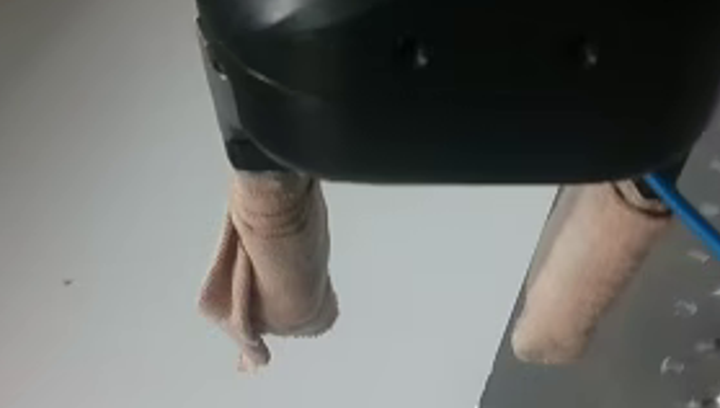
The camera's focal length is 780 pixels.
Of the two, pixel (83,68) and pixel (16,236), which one is farther back?
pixel (83,68)

Judge whether pixel (390,293) lies more than 200 cm away from the camera.
No.

please estimate depth for pixel (463,267)
Use cm. Digits only.
89.4

Need the farther of pixel (21,401) and pixel (52,6) from the camera.
pixel (52,6)

Please report the distance between the lens and pixel (148,306). Use cm. Digits only.
117.0

Calculate the distance from pixel (52,6) to pixel (390,293). Use cm. Digits only.
133.4

What is the Euclidean distance between pixel (463,267) and pixel (16,236) (cm)? Digits only.
84.6

